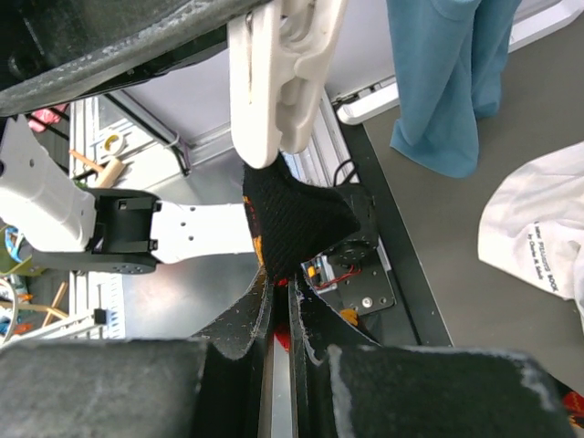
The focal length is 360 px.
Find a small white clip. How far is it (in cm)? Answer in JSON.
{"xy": [283, 43], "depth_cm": 6.6}
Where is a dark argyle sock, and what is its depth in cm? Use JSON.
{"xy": [297, 219], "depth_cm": 11.5}
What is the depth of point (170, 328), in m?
0.596
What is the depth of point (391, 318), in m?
0.483
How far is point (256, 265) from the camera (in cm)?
57.7
